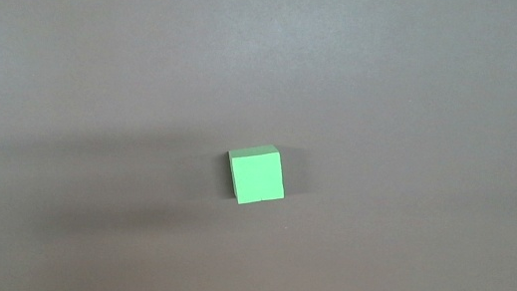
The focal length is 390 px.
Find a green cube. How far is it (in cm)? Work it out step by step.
Position in the image: (257, 173)
Endpoints: (232, 177), (281, 171)
Span in pixels = √((281 - 232)² + (177 - 171)²) = 49 px
Physical span ≈ 6.2 cm
Depth = focal length · physical span / span in pixels = 390 · 6.2 / 49 = 49.3 cm
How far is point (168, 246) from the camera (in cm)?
57.2
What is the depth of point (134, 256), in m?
0.576
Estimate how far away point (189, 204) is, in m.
0.552
